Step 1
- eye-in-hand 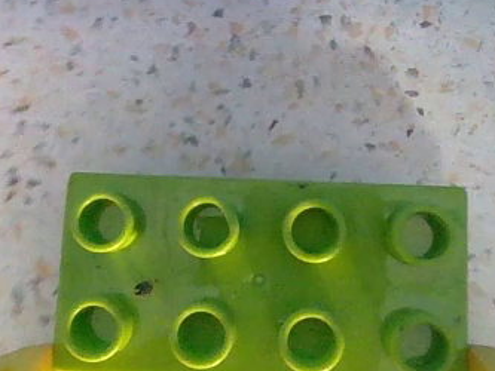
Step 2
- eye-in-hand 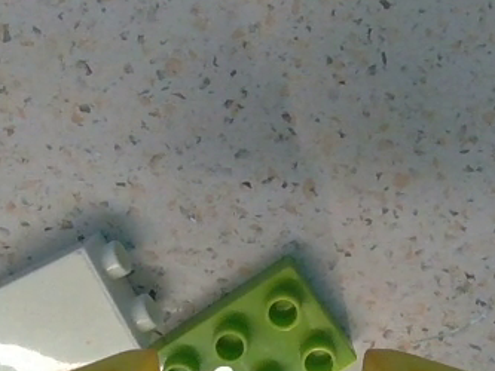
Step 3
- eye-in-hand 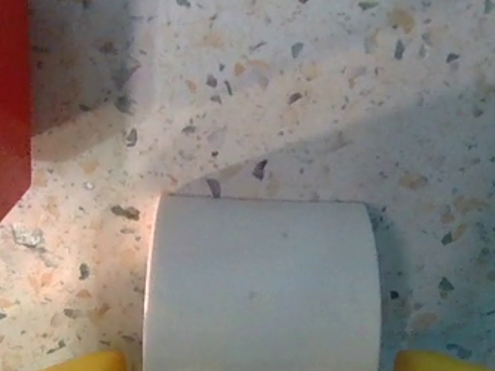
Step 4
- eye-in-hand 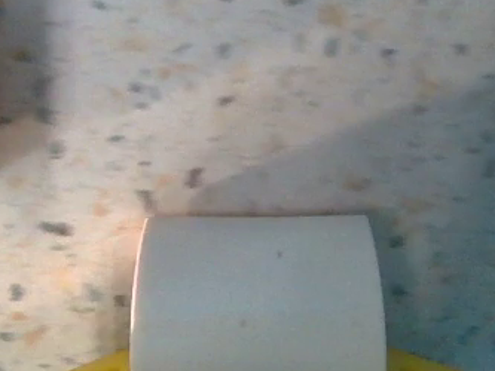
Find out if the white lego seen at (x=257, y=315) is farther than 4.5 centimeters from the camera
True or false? true
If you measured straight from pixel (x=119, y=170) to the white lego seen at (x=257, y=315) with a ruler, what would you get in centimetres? 2.9
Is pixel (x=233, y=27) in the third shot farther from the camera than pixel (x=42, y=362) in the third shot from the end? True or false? false
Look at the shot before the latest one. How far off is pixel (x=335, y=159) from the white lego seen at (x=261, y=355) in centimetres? 3.1
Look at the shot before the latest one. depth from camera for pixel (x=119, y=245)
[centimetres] 9.3
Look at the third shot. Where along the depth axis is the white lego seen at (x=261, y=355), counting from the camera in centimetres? 7.7
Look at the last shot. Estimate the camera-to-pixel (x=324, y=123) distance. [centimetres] 8.2
